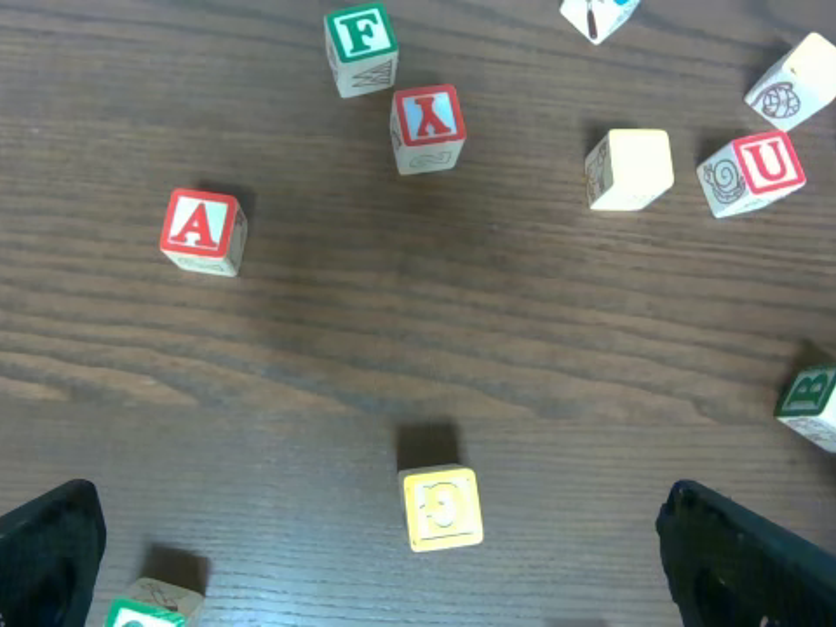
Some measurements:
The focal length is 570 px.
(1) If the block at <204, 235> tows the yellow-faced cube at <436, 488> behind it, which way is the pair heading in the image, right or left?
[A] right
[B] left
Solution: B
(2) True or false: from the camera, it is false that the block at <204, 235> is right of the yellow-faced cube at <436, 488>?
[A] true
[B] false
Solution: A
